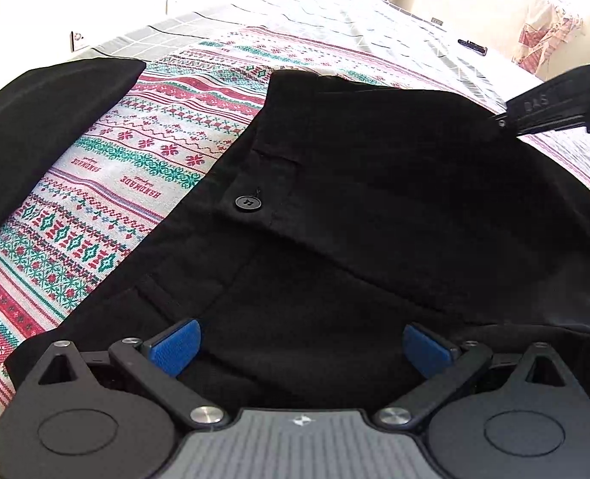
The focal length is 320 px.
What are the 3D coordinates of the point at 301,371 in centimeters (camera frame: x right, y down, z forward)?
(0.3, 6.5, 14.9)

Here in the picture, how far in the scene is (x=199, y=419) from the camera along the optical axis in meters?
0.058

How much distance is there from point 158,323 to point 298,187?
0.434 ft

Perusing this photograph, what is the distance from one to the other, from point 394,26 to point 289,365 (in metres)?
1.005

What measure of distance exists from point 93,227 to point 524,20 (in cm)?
256.9

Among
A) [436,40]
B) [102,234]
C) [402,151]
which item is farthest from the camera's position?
[436,40]

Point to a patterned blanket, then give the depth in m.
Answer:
(140,149), 0.255 m

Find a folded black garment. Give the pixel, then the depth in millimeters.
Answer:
(42, 127), 219 millimeters

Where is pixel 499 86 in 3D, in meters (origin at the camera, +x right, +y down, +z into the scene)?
(0.510, -0.390, 0.613)

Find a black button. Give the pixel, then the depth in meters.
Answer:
(247,202), 0.209 meters

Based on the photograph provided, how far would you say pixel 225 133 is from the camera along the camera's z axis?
11.16 inches

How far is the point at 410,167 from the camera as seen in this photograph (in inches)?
8.96

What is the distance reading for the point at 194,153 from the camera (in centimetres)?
26.0

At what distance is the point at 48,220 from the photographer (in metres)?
0.189

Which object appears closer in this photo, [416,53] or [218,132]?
[218,132]

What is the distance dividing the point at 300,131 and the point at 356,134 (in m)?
0.045

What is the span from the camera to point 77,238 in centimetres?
19.0

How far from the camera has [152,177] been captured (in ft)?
0.774

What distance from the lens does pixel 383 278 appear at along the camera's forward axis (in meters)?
0.189

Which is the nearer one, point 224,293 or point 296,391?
point 296,391
